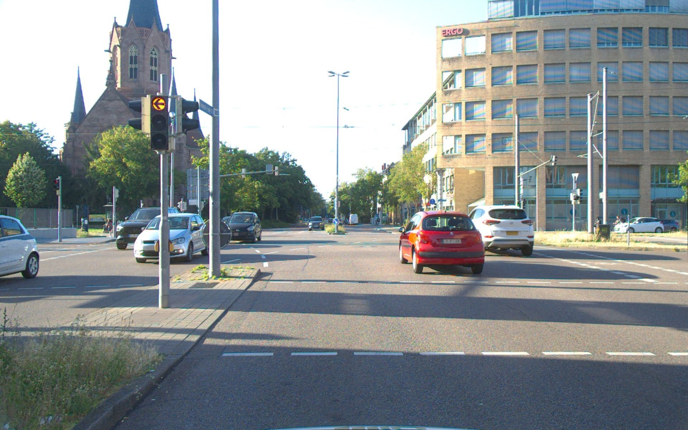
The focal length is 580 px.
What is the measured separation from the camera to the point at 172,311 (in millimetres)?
8853

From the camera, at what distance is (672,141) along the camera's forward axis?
6236cm

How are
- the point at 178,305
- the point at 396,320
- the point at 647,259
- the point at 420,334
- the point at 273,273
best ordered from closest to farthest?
1. the point at 420,334
2. the point at 396,320
3. the point at 178,305
4. the point at 273,273
5. the point at 647,259

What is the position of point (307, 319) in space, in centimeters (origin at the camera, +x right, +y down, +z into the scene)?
(-60, 146, 820)

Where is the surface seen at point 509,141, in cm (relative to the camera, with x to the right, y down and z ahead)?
(1766, -740, 6388)

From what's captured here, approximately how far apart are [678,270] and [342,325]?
36.8 ft

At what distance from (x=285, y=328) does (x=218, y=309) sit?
1.72m

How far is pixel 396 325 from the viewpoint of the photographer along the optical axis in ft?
25.7

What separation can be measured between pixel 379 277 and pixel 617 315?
5657 mm

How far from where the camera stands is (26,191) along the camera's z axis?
53703 millimetres

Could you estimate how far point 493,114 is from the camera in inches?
2534

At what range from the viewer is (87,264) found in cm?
1774

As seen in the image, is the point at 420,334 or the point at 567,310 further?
the point at 567,310

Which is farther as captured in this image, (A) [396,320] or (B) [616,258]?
(B) [616,258]

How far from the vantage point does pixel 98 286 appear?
12.3 m

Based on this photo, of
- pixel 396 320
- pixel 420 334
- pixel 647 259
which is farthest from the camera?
pixel 647 259

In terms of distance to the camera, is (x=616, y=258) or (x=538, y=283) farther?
(x=616, y=258)

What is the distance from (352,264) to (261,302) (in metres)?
6.90

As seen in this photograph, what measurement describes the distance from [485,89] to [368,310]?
59.2 m

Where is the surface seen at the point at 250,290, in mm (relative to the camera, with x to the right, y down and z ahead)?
(-1891, 1447, 11070)

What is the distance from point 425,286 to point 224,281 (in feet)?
14.0

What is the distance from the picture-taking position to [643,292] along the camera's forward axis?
11.0 metres

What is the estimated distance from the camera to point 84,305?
971 cm
